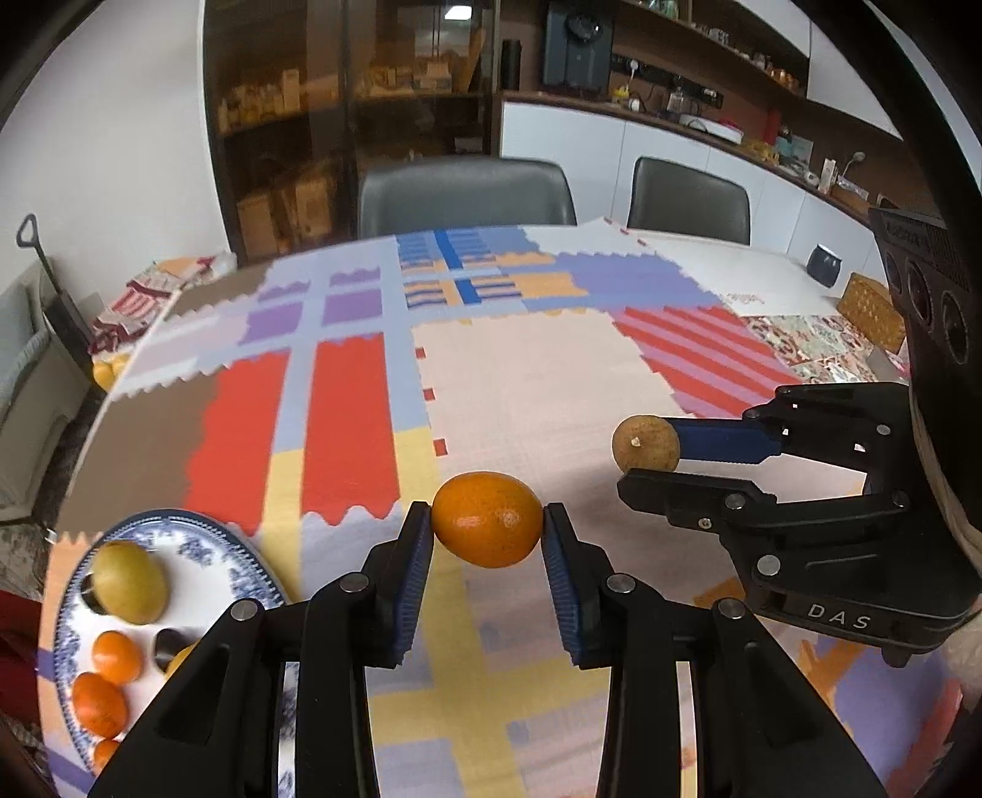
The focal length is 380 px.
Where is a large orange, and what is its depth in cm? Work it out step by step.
Location: (485, 516)
Endpoints: (486, 472), (486, 566)
Span in the image = 566 − 472 = 94 px
True span ≈ 3.0 cm
Distance = focal length × true span ÷ span in the image = 380 × 3.0 ÷ 94 = 12.1 cm
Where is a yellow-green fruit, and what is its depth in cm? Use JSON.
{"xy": [645, 441], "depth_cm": 14.0}
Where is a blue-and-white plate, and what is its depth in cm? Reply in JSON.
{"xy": [209, 566], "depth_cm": 15.7}
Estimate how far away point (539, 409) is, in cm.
26.5
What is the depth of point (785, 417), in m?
0.12
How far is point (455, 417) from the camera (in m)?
0.26
